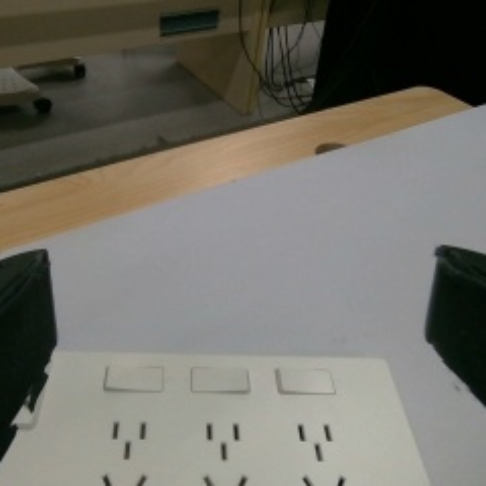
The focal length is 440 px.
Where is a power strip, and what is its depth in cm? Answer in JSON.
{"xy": [154, 420], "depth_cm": 21.0}
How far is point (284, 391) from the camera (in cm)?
22.2
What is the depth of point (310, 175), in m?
0.405
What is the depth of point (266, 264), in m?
0.322
